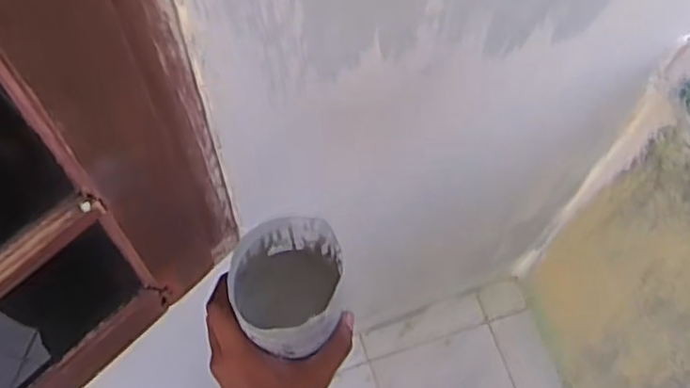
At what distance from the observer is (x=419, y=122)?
79.3 cm

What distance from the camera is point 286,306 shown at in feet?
1.89

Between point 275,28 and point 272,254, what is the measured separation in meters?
0.18

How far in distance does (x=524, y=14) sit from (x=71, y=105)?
44.5cm

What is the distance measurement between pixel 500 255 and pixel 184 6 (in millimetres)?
1274

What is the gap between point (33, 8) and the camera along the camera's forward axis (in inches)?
13.00

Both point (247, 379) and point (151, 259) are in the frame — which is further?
point (151, 259)

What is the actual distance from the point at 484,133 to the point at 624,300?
560 mm

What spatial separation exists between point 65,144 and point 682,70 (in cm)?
75.6

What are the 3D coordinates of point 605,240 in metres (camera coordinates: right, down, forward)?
(0.467, 0.083, 1.230)

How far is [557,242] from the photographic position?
1372mm

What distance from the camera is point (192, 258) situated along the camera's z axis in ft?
2.25

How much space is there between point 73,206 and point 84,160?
47 mm

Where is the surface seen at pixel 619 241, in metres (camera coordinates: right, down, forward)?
(0.478, 0.083, 1.195)

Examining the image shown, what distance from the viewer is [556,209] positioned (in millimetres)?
1324

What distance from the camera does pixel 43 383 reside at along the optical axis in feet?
2.07

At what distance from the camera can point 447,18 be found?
2.041 ft

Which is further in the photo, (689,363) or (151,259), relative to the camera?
(689,363)

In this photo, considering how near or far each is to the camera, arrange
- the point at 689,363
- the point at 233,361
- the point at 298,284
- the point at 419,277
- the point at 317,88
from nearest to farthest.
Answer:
the point at 233,361 → the point at 298,284 → the point at 317,88 → the point at 689,363 → the point at 419,277

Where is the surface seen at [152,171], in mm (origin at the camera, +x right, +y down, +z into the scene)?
(-144, -17, 516)

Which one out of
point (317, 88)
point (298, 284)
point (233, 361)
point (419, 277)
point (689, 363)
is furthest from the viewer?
point (419, 277)

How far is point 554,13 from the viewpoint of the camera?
68.2cm
